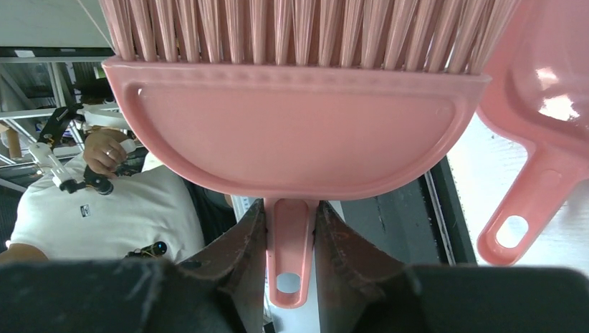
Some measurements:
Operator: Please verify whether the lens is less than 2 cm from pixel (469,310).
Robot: No.
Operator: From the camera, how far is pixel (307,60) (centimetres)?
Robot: 9.3 cm.
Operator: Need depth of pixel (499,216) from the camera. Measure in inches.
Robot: 8.1 in.
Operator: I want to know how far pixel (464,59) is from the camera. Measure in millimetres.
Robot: 90 mm.
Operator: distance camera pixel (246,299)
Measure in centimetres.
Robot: 7.2 cm.
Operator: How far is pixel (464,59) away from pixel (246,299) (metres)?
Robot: 0.090 m.
